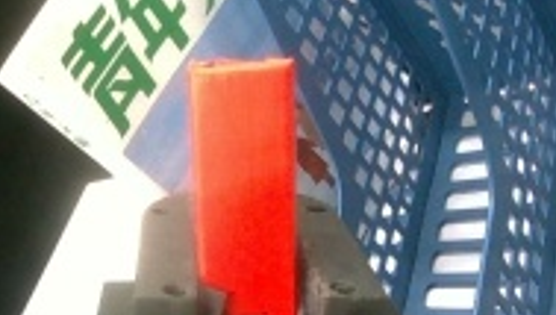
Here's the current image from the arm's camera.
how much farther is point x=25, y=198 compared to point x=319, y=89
Looks like 119.4cm.
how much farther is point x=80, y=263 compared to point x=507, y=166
Looks like 32.1cm.
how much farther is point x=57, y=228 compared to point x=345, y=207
Looks like 126.6cm.
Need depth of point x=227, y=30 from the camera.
It's roughly 38.2cm from the lens.
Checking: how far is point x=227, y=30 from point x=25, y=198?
They're about 134.4cm apart.
